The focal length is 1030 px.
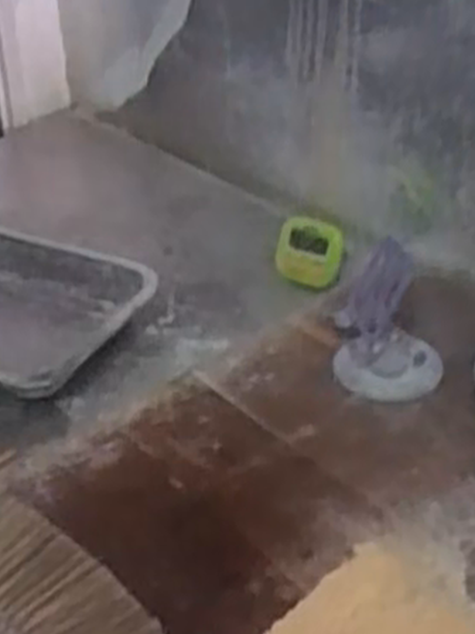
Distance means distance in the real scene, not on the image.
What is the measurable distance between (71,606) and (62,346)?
1.148 ft

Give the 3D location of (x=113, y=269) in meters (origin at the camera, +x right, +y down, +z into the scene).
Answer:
(-0.116, -0.043, 0.972)

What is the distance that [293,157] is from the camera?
109.9 centimetres

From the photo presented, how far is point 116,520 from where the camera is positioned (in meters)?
0.72

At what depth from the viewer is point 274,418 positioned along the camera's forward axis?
2.666ft

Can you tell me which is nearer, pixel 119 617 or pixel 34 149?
pixel 119 617

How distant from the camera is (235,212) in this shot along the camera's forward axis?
3.746 ft

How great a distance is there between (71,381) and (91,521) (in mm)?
191

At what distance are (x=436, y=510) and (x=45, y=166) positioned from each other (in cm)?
70.0

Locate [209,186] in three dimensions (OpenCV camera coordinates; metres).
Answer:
(-0.032, -0.146, 1.190)

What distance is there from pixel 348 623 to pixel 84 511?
0.21 metres

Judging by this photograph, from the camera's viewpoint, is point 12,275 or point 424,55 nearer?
point 424,55

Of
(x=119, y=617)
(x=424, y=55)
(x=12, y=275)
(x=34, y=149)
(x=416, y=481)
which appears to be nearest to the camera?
(x=119, y=617)

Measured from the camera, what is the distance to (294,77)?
1.05 meters

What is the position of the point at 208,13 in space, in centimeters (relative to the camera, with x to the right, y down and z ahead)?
(-3.0, -29.9, 106.4)

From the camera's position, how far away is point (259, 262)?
103.9 cm

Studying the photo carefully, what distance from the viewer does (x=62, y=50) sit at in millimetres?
1313

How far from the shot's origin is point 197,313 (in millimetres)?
991

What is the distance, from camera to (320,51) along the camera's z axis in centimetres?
99.4

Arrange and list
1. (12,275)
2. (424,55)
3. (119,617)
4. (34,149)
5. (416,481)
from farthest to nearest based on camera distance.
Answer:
1. (34,149)
2. (12,275)
3. (424,55)
4. (416,481)
5. (119,617)

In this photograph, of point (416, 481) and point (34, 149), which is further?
point (34, 149)

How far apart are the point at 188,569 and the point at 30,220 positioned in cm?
64.4

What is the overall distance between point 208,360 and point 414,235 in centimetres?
23.6
